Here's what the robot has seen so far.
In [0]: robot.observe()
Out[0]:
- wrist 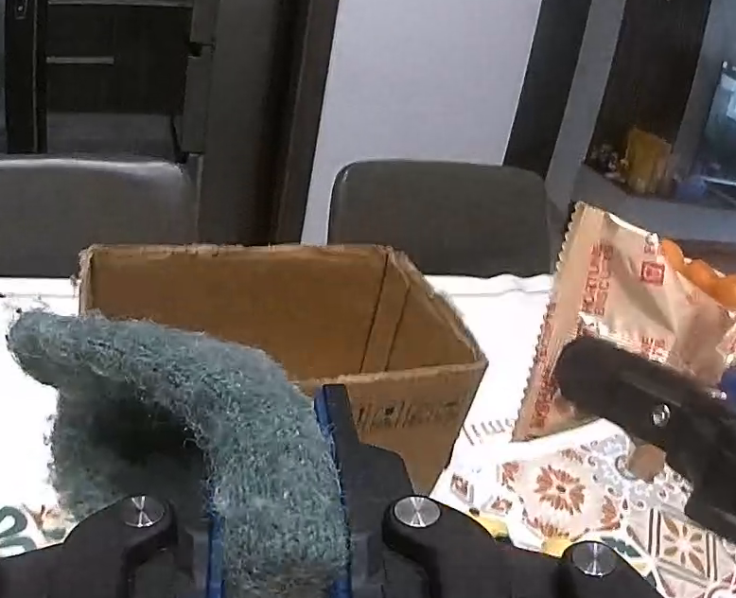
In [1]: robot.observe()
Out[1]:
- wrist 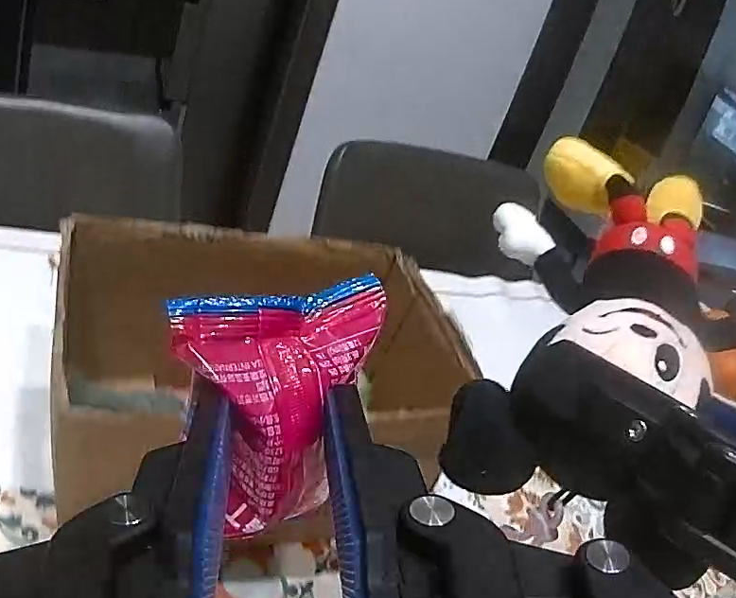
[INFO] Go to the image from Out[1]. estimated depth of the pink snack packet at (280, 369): 0.117 m
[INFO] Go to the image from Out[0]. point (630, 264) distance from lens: 0.152 m
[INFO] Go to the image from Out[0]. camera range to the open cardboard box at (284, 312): 0.436 m
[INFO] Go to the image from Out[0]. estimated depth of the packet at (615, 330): 0.153 m
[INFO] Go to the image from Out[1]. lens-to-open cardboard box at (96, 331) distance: 0.367 m
